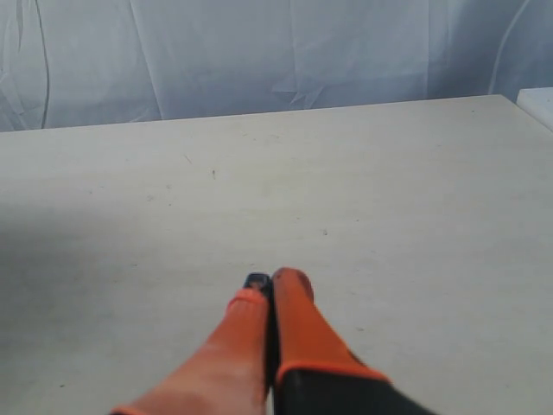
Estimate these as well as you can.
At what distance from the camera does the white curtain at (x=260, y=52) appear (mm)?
About 714 millimetres.

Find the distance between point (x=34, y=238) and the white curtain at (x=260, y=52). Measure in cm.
About 45 centimetres.

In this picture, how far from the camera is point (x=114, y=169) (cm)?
About 56 centimetres.

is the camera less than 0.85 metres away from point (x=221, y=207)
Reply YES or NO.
YES.

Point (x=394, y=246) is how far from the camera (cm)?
About 39 centimetres.

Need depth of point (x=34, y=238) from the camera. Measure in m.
About 0.45 metres.

